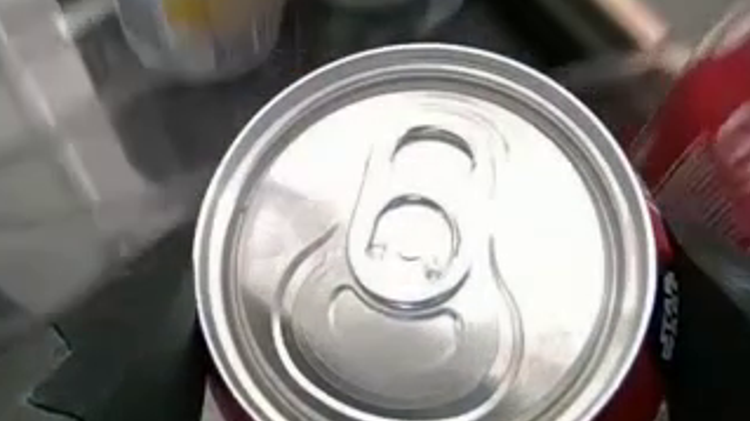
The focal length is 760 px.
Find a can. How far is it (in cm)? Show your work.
Position in the image: (426, 252)
Edge pixels: (198, 299), (654, 291)
Apparent span = √((654 - 198)² + (299 - 291)²) = 456 px
True span ≈ 5.0 cm
Depth = focal length × true span / apparent span = 760 × 5.0 / 456 = 8.3 cm
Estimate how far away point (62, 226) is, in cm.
24.3
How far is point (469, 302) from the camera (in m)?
0.083
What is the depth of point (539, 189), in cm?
8.8
